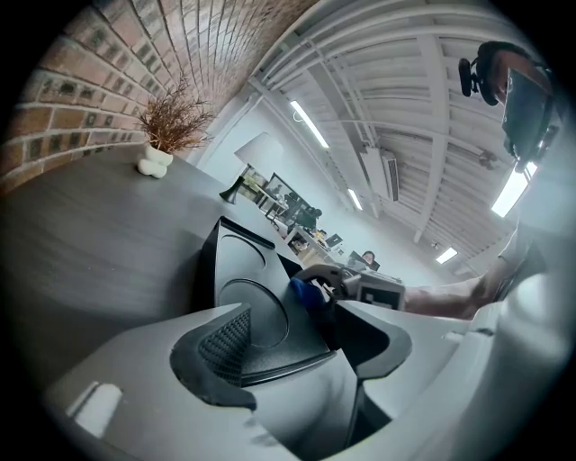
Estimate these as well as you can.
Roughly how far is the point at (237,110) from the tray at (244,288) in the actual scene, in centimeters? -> Around 374.2 cm.
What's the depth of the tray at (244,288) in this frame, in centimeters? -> Around 15.2 cm.
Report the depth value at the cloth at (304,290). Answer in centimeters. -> Around 22.3 cm.
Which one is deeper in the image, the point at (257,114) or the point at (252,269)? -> The point at (257,114).
